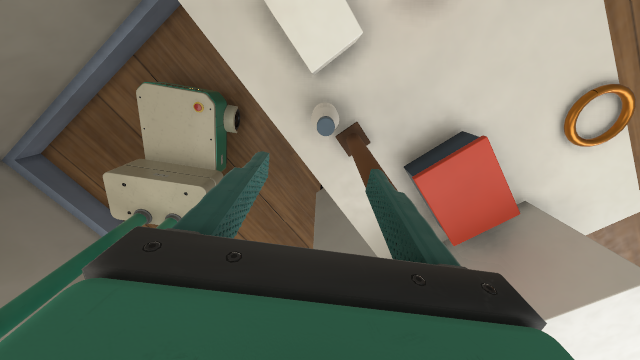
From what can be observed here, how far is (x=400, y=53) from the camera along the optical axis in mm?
397

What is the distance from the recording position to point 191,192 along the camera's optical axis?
100.1cm

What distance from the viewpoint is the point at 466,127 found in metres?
0.45

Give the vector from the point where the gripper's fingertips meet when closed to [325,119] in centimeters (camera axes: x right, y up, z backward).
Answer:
(0.9, 7.7, -10.7)

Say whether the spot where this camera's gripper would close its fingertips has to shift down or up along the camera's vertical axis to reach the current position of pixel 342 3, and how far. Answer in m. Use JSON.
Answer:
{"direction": "up", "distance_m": 0.230}

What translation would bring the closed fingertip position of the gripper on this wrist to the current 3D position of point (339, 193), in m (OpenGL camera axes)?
(0.044, -0.037, -0.297)

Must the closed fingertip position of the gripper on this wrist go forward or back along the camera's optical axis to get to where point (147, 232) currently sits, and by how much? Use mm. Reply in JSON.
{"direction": "back", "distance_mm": 135}

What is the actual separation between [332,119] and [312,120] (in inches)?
2.13

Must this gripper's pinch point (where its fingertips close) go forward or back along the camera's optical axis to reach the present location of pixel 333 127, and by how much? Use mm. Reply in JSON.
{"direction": "forward", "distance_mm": 111}

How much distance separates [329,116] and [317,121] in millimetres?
20

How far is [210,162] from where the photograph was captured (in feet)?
3.79

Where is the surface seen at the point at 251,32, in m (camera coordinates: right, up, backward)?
(-0.116, 0.251, -0.387)

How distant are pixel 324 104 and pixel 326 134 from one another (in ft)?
0.29

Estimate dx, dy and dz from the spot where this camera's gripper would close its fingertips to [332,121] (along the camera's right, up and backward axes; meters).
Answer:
(0.018, 0.075, -0.108)

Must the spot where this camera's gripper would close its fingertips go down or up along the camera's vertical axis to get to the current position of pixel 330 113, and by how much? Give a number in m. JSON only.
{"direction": "up", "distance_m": 0.097}

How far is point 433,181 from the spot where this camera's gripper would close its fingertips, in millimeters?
292

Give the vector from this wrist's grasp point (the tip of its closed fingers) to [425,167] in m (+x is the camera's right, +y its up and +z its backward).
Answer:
(0.198, 0.017, -0.217)

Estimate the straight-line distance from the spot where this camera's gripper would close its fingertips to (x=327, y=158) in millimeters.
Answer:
268

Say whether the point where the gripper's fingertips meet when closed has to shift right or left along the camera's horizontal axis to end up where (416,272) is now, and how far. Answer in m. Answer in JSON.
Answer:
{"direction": "right", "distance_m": 0.033}

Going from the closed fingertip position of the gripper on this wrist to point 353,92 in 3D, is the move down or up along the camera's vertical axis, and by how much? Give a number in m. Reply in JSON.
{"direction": "up", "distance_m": 0.156}
